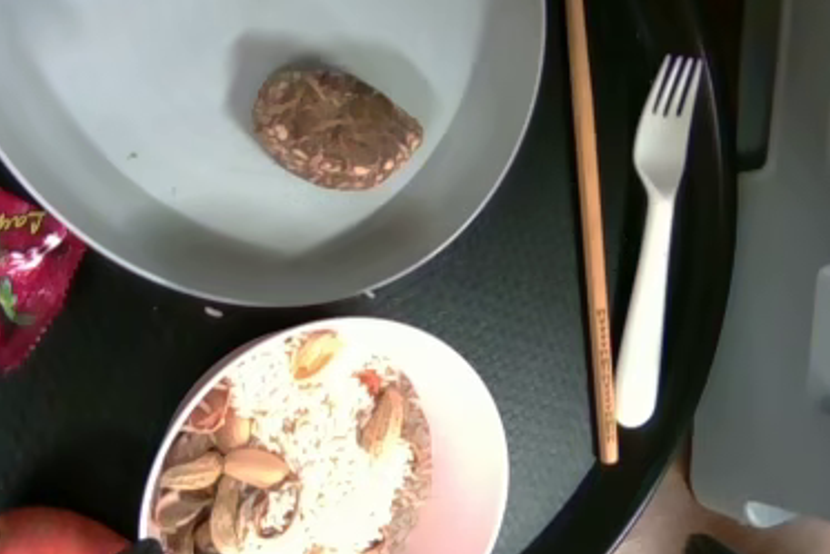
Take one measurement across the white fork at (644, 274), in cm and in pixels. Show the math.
True size ≈ 16.2 cm
Edges: (623, 426), (675, 55)
Size in pixels = √((675 - 623)² + (426 - 55)²) = 375 px
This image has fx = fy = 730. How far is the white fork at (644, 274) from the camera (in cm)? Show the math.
Distance from the camera = focal length · true size / size in pixels = 730 · 16.2 / 375 = 31.5 cm
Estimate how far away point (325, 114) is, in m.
0.220
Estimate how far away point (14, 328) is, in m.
0.203
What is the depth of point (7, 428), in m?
0.218
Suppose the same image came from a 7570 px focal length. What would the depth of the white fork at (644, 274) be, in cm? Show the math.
Distance from the camera = focal length · true size / size in pixels = 7570 · 16.2 / 375 = 327.0 cm
